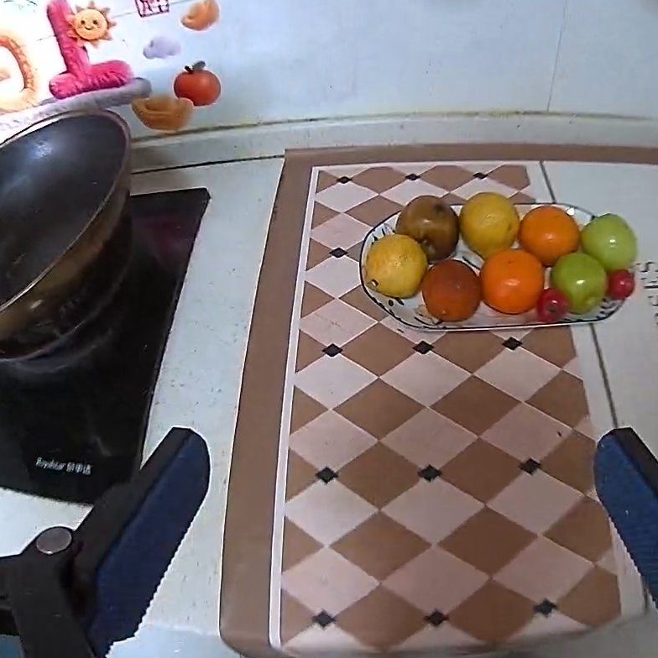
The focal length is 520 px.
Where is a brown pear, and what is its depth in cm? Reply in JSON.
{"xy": [427, 226], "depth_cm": 47.8}
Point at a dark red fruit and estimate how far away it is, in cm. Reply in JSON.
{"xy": [451, 289], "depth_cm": 44.5}
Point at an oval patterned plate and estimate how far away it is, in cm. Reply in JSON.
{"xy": [611, 310], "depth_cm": 46.4}
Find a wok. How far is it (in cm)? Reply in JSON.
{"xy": [17, 228], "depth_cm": 49.2}
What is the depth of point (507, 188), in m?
0.605
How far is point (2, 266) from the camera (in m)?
0.465
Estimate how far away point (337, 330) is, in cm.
48.7
